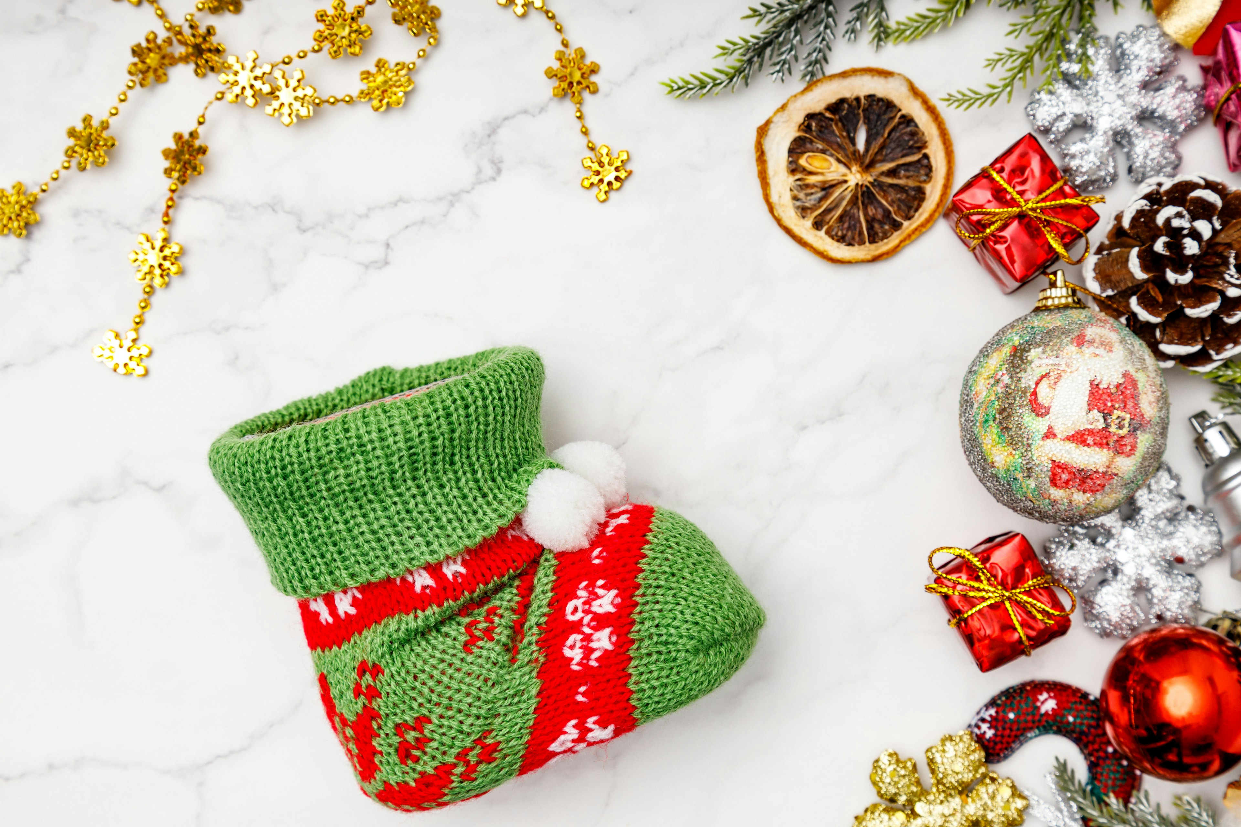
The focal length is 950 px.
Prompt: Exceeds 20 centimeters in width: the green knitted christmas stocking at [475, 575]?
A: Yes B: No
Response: B

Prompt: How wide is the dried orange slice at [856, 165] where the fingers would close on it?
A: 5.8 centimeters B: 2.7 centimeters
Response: A

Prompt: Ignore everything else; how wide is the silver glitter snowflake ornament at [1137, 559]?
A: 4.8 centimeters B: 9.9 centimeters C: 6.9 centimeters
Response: A

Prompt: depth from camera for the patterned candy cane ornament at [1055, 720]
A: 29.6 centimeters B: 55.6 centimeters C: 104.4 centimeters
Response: A

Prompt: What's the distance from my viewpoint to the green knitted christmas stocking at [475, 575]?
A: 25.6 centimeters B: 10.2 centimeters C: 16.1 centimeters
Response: A

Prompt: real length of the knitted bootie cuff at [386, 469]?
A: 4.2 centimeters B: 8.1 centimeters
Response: B

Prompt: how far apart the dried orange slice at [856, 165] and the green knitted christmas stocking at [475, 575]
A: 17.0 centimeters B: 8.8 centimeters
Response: A

